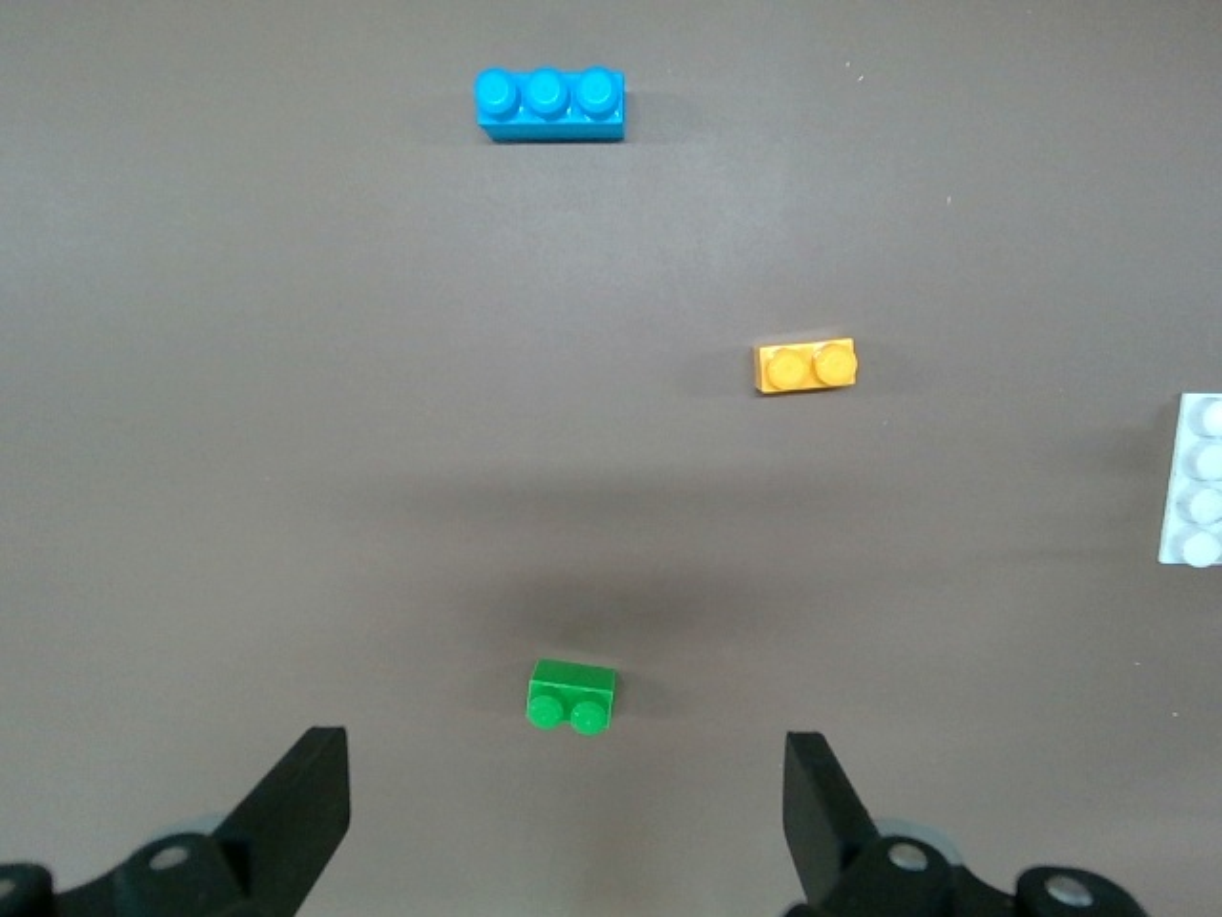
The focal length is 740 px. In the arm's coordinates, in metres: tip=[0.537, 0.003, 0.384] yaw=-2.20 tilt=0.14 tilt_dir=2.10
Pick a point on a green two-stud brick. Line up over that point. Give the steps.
Green two-stud brick: pixel (573, 698)
Going straight down, the gripper lands at: (631, 439)
Offset right in the image ≈ -0.045 m
Offset up in the image ≈ -0.188 m
Image right, in the arm's axes = (cos(yaw), sin(yaw)) = (cos(-2.20), sin(-2.20)) = (-0.589, -0.808)
Image up, in the arm's axes = (-sin(yaw), cos(yaw)) = (0.808, -0.589)
Move = offset right × image right + offset up × image up = -0.045 × (-0.589, -0.808) + (-0.188) × (0.808, -0.589) = (-0.125, 0.147) m
Goal = tip + move = (0.537, 0.003) + (-0.125, 0.147) = (0.412, 0.150) m
Length of the move = √((-0.125)² + 0.147²) = 0.193 m
Lined up before moving (within 0.02 m)? 0.193 ≥ 0.02, so no
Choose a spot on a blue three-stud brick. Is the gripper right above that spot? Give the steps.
Blue three-stud brick: pixel (550, 102)
Going straight down, the gripper lands at: (631, 439)
Offset right in the image ≈ -0.043 m
Offset up in the image ≈ 0.221 m
Image right, in the arm's axes = (cos(yaw), sin(yaw)) = (cos(-2.20), sin(-2.20)) = (-0.589, -0.808)
Image up, in the arm's axes = (-sin(yaw), cos(yaw)) = (0.808, -0.589)
Move = offset right × image right + offset up × image up = -0.043 × (-0.589, -0.808) + 0.221 × (0.808, -0.589) = (0.204, -0.095) m
Goal = tip + move = (0.537, 0.003) + (0.204, -0.095) = (0.741, -0.092) m
Length of the move = √(0.204² + (-0.095)²) = 0.225 m
Lined up (within 0.02 m)? 0.225 ≥ 0.02, so no
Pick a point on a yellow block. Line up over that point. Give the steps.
Yellow block: pixel (804, 365)
Going straight down, the gripper lands at: (631, 439)
Offset right in the image ≈ 0.117 m
Offset up in the image ≈ 0.055 m
Image right, in the arm's axes = (cos(yaw), sin(yaw)) = (cos(-2.20), sin(-2.20)) = (-0.589, -0.808)
Image up, in the arm's axes = (-sin(yaw), cos(yaw)) = (0.808, -0.589)
Move = offset right × image right + offset up × image up = 0.117 × (-0.589, -0.808) + 0.055 × (0.808, -0.589) = (-0.024, -0.127) m
Goal = tip + move = (0.537, 0.003) + (-0.024, -0.127) = (0.513, -0.124) m
Length of the move = √((-0.024)² + (-0.127)²) = 0.129 m
Lined up before moving (within 0.02 m)? 0.129 ≥ 0.02, so no
